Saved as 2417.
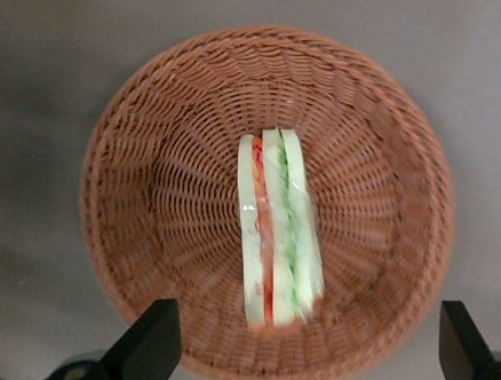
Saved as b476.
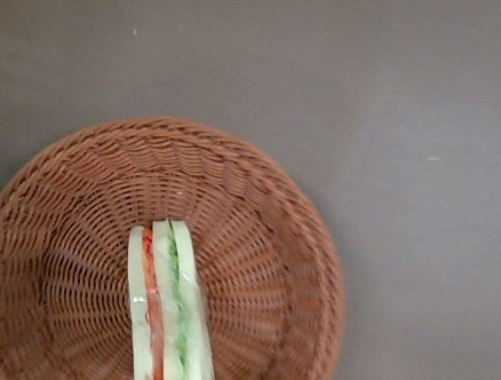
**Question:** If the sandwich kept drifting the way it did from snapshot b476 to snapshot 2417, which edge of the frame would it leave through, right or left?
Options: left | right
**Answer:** right

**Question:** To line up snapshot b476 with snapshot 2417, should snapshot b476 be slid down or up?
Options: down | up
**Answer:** up

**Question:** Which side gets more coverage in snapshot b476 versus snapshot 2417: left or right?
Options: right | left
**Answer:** right

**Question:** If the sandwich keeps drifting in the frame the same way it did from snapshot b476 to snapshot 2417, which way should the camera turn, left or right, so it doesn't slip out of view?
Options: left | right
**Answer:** right

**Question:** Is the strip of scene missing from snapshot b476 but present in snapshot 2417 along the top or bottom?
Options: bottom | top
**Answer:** bottom

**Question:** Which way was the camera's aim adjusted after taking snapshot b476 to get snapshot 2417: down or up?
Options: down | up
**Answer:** down

